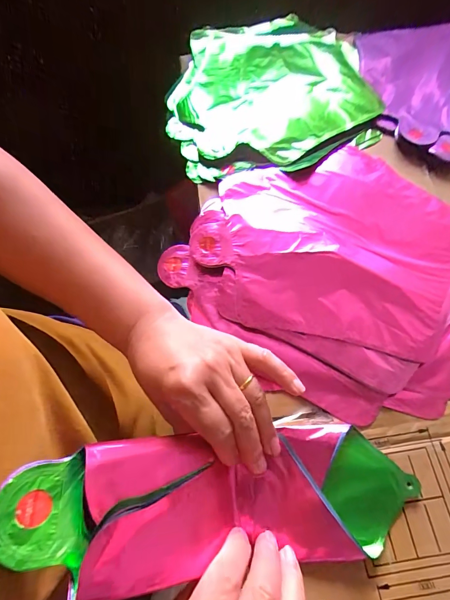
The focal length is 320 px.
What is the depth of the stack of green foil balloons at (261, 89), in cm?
41.4
